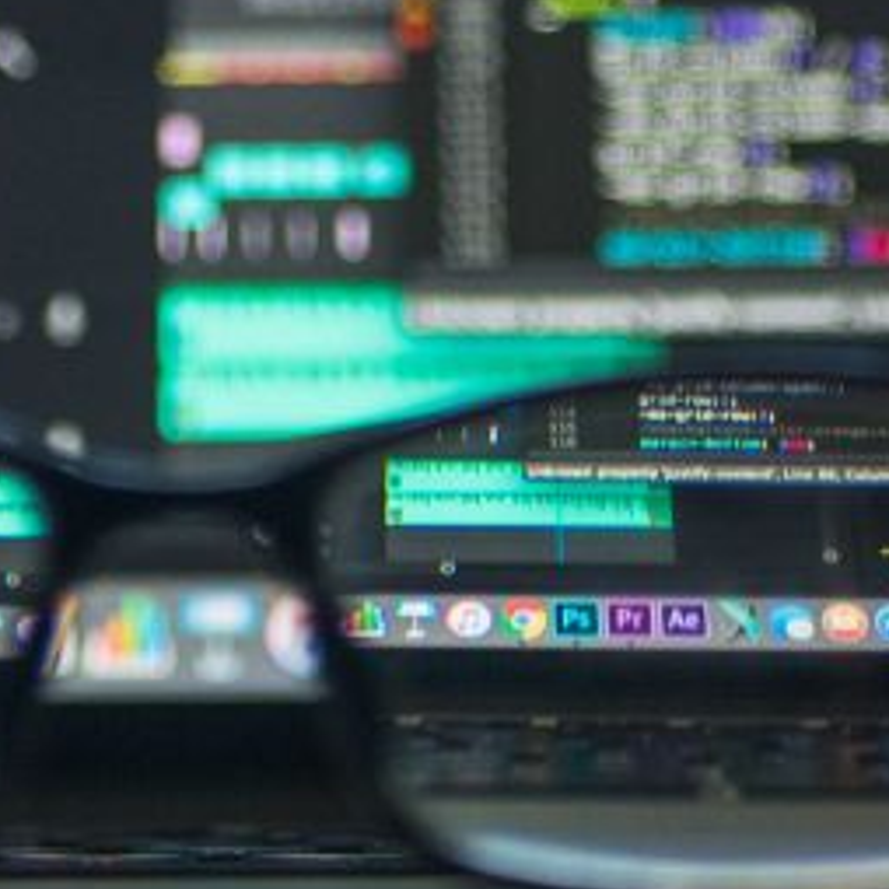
[INFO] the eyeglass nose bridge near (183, 603) length estimate: 1.9cm
[INFO] the eyeglass nose bridge near (183, 603) depth from viewpoint: 16.9cm
